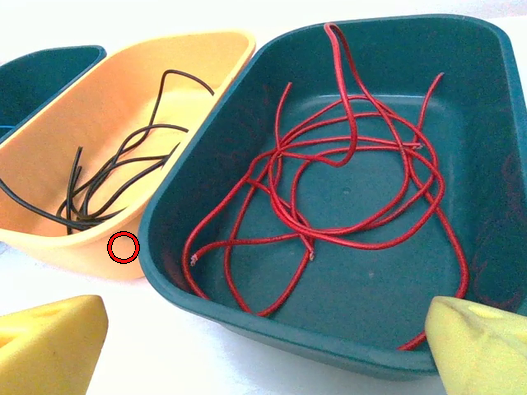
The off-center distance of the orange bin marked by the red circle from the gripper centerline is 8 cm left.
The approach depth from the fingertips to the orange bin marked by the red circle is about 7 cm.
